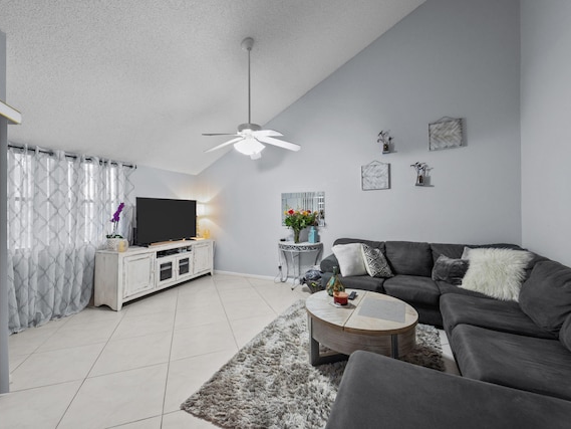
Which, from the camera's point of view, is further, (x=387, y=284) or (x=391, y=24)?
(x=391, y=24)

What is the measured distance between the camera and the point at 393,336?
1621mm

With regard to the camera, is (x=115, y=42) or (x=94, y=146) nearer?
(x=115, y=42)

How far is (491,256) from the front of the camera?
2.51 meters

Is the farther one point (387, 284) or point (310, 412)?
point (387, 284)

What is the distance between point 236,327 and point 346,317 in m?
1.26

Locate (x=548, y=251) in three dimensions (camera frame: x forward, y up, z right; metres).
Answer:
(2.41, -0.35, 2.47)

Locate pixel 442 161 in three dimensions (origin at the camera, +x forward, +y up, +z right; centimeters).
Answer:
(326, 69, 203)

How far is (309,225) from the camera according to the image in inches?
153

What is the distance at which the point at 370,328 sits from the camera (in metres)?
1.63

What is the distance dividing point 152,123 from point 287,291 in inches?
118

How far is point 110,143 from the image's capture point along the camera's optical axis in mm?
2997

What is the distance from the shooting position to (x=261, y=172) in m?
4.36

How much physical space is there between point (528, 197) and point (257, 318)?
3.28 m

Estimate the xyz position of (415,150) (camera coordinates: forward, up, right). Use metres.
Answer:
(3.38, 0.87, 1.76)

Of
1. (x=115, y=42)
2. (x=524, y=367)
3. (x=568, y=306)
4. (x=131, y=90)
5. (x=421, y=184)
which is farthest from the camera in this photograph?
(x=421, y=184)

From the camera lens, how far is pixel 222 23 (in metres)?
2.32

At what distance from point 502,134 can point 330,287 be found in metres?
2.81

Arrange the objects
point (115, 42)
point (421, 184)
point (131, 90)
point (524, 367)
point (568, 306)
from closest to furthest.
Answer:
point (524, 367) < point (568, 306) < point (115, 42) < point (131, 90) < point (421, 184)

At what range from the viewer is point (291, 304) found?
3.09 meters

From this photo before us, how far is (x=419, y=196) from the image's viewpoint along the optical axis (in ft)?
11.0

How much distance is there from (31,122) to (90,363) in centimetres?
232

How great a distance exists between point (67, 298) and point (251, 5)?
375 centimetres
